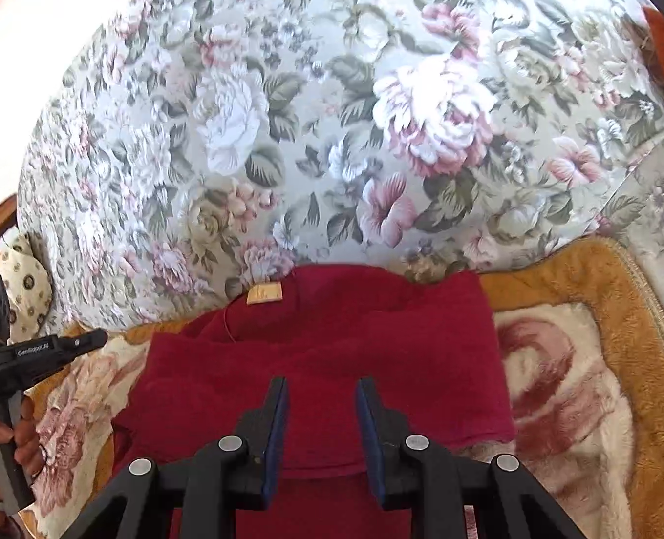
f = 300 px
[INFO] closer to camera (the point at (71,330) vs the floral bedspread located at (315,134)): floral bedspread located at (315,134)
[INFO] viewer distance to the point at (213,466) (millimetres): 59
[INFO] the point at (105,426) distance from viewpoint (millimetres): 289
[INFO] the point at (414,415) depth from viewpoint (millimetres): 154
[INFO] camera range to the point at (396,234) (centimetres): 29.2
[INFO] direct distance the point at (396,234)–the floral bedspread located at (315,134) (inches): 5.2
